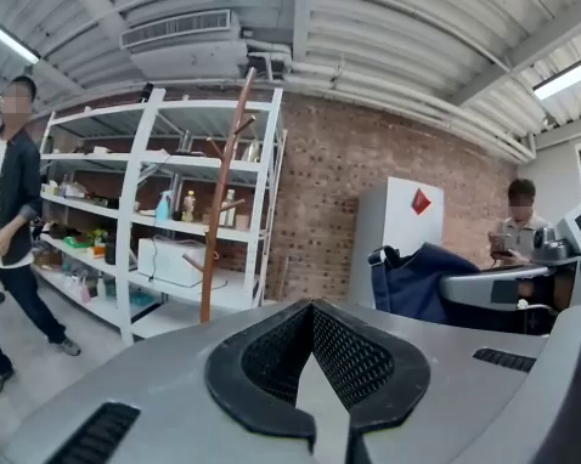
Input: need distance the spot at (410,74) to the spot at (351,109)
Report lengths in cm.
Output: 79.8
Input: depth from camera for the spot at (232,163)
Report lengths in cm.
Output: 103.8
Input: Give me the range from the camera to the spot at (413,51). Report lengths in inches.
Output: 39.4
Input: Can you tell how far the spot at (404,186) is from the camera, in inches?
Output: 42.7
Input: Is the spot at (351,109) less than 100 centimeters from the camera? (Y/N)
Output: N
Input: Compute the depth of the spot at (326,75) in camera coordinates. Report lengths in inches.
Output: 53.3
